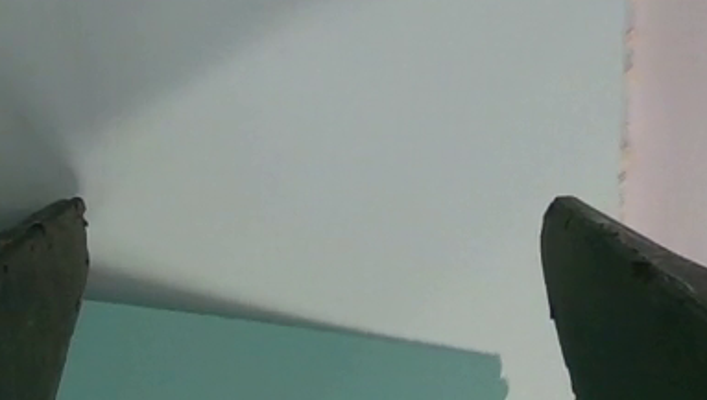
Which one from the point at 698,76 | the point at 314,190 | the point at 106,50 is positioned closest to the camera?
the point at 106,50

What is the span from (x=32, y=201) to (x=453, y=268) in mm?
130

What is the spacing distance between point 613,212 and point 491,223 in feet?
0.240

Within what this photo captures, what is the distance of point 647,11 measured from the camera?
0.814ft

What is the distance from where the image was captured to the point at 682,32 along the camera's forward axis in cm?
24.8

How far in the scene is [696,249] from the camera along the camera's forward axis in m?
0.290

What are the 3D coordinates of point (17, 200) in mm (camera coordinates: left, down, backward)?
(58, 0, -134)

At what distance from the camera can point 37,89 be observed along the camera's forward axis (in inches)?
5.04

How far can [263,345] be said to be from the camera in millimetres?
192

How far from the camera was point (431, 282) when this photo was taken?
0.749ft

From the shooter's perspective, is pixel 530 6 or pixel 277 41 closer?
pixel 277 41

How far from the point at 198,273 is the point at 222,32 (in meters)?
0.052

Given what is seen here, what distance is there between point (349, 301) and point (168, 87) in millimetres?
84

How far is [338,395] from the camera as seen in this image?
22.0cm

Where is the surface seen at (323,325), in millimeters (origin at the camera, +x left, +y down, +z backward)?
(8, 31, -204)

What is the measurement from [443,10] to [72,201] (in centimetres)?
9.6

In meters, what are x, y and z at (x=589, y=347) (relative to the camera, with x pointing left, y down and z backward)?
(-0.036, 0.023, -0.128)

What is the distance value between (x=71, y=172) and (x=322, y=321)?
8.4 centimetres

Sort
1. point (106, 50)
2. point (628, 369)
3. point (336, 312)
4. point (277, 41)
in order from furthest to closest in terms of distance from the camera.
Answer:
point (336, 312), point (277, 41), point (106, 50), point (628, 369)

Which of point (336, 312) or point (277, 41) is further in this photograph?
point (336, 312)

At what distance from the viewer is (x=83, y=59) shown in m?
0.131

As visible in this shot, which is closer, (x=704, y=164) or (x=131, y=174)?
(x=131, y=174)

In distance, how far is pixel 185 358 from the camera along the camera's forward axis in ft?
0.580
